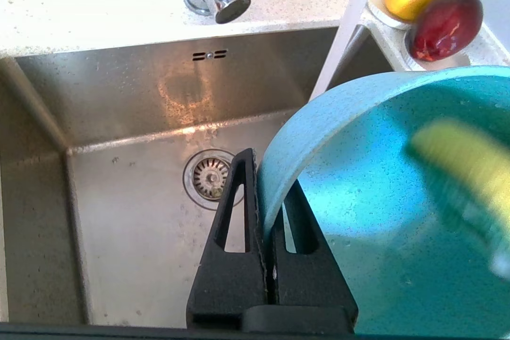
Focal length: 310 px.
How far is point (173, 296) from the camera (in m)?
0.432
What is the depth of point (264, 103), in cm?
51.2
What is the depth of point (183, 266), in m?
0.452
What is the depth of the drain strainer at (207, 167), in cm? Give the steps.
True size ≈ 9.5 cm
Edges: (196, 203), (213, 149)
Size in the image = √((213 - 196)² + (203 - 149)²) = 57 px
Depth = focal length × true size / size in the image = 310 × 9.5 / 57 = 51.7 cm
